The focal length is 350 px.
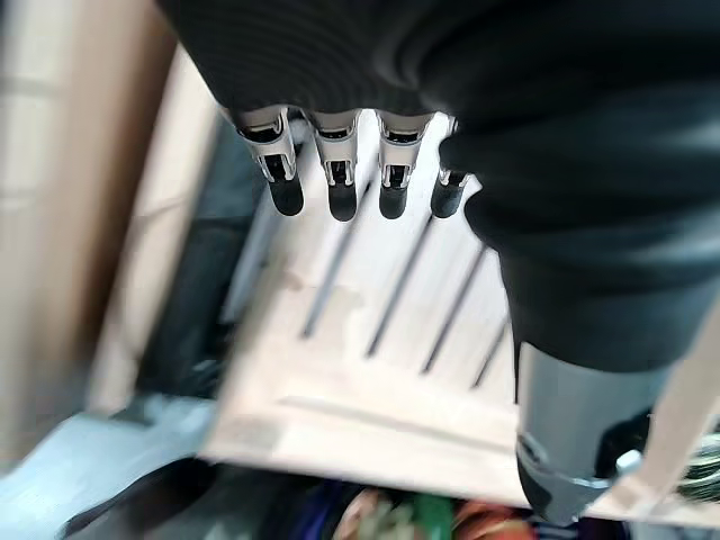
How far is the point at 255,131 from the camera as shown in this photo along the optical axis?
0.375ft

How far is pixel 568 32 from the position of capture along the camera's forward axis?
3.9cm

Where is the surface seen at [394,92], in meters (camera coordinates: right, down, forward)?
(0.006, -0.043, 0.076)

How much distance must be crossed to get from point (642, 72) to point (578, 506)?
3.21 inches

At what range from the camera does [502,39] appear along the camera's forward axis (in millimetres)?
43

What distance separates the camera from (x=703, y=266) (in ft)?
0.15

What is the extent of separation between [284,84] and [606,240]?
69mm

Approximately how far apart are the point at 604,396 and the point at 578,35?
5.3cm

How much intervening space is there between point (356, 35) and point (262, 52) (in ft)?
0.07

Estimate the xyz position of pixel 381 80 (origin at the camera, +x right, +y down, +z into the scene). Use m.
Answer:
(0.003, -0.041, 0.069)

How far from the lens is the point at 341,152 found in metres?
0.15

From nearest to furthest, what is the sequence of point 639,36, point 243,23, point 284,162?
point 639,36
point 243,23
point 284,162

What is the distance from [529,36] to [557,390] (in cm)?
5.5

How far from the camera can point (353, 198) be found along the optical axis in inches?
6.82

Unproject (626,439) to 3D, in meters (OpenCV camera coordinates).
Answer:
(0.045, 0.026, 0.062)

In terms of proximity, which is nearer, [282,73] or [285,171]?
[282,73]

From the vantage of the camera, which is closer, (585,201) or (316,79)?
(585,201)

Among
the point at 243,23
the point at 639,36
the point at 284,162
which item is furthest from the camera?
the point at 284,162

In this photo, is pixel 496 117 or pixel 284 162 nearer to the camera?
pixel 496 117

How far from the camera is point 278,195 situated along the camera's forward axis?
0.509 feet

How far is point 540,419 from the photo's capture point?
6.9cm

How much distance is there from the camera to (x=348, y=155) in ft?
0.49
